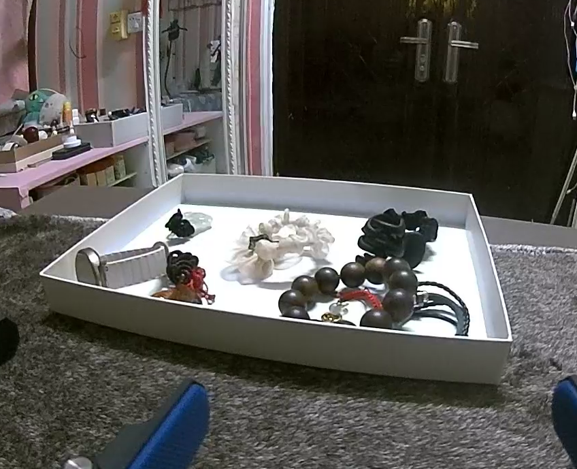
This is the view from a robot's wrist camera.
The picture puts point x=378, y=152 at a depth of 1.79 meters.
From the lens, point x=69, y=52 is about 1.73 meters away.
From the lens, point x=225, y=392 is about 0.22 meters away.
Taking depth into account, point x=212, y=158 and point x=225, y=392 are 2.30 meters apart.
